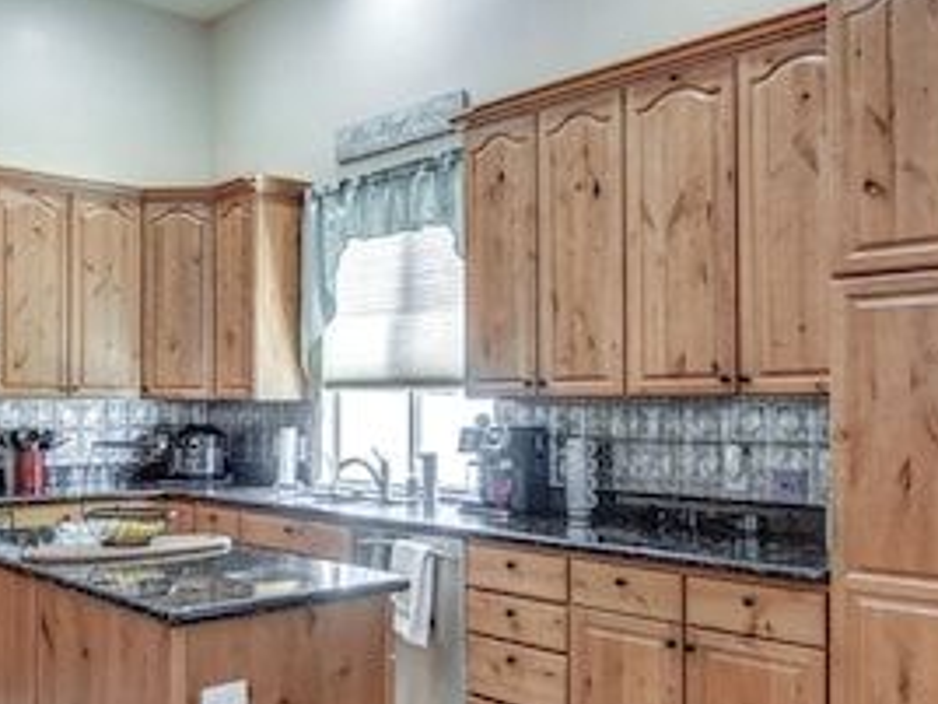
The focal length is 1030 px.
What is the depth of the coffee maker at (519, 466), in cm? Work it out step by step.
Opposite edges: (521, 424), (521, 518)
Actual size ≈ 37.2 cm
Size in pixels = 518 - 424 = 94 px
Depth = focal length × actual size / size in pixels = 1030 × 37.2 / 94 = 407.6 cm
